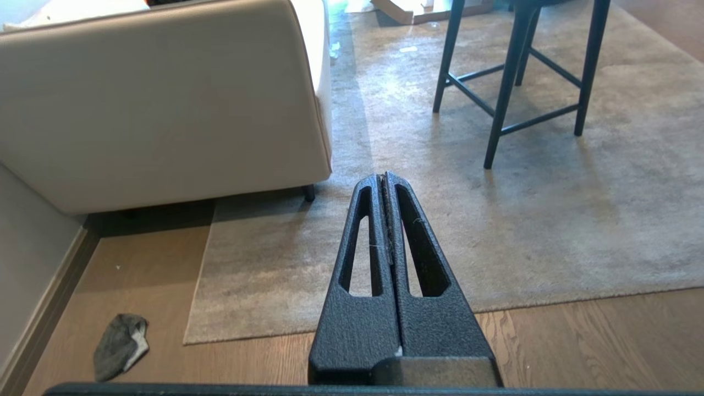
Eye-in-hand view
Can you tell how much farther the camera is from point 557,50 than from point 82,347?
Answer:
67.8 centimetres
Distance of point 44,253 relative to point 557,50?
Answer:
215.3 centimetres
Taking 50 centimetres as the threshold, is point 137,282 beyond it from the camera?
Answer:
Yes
